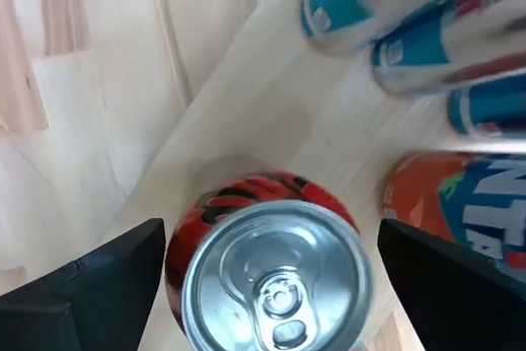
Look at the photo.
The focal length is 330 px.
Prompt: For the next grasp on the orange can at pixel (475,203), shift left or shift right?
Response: right

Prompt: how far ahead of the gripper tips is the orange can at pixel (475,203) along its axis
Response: 33 millimetres

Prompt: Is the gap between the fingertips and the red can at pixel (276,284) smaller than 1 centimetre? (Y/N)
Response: N

